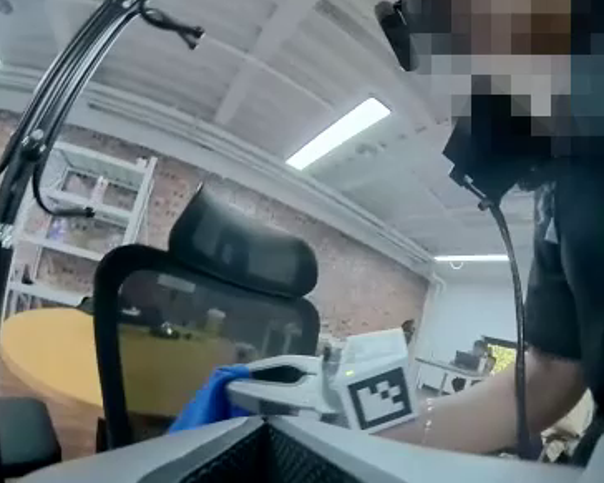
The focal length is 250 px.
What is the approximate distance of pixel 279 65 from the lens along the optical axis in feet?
6.934

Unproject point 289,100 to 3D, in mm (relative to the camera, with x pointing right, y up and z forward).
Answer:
(-88, 1414, 2439)

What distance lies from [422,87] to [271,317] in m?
2.423

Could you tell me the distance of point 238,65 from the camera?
2.168 meters

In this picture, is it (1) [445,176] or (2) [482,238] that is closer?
(1) [445,176]

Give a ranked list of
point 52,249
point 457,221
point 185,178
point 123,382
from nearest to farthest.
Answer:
point 123,382
point 52,249
point 185,178
point 457,221

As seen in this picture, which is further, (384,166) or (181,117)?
(384,166)

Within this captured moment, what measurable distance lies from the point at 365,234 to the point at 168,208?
2989 millimetres

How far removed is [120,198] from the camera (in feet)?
7.756

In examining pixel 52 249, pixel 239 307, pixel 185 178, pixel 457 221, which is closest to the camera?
pixel 239 307

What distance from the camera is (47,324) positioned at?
0.493 metres

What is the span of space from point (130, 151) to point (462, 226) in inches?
180.83

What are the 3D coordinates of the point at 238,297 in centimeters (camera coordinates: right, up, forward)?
(-12.0, -10.6, 45.7)

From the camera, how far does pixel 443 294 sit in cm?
467.1

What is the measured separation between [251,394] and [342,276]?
151.35 inches

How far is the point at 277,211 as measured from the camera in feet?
11.395

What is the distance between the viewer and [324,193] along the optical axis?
345.0 cm

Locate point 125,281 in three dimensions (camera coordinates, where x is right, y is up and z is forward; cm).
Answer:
(-23.0, -4.6, 27.6)

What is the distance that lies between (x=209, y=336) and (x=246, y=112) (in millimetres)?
2813

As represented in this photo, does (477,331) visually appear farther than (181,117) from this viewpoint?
Yes

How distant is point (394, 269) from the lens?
15.344ft

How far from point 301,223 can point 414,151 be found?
5.610 ft

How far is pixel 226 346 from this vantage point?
41.0cm
